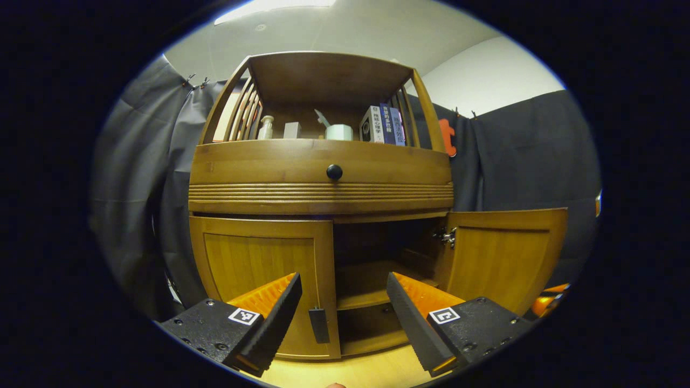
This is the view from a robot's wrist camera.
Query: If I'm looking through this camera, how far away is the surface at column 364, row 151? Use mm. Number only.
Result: 293
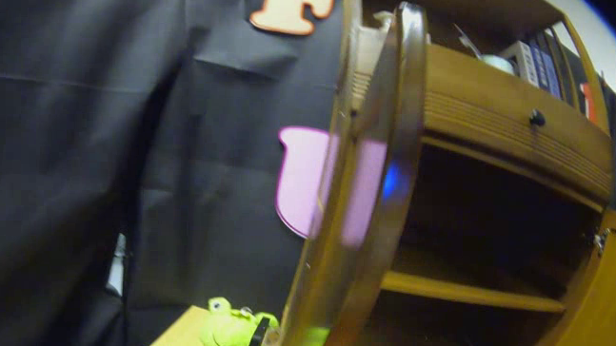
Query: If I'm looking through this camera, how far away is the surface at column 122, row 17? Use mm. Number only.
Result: 459
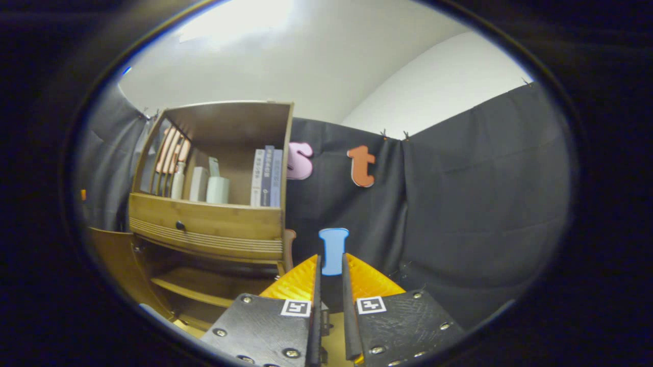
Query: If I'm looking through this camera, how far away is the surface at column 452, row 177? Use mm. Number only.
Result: 642
